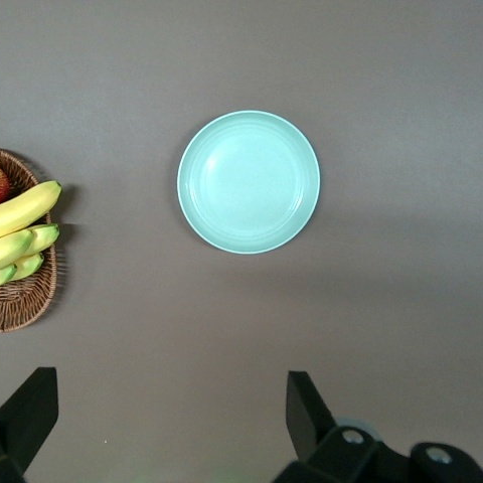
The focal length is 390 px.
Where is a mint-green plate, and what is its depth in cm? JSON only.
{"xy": [249, 170], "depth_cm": 55.9}
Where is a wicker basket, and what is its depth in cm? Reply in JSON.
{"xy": [11, 306], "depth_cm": 60.4}
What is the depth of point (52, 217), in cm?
58.8
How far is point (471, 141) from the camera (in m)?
0.545
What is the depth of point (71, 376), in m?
0.641
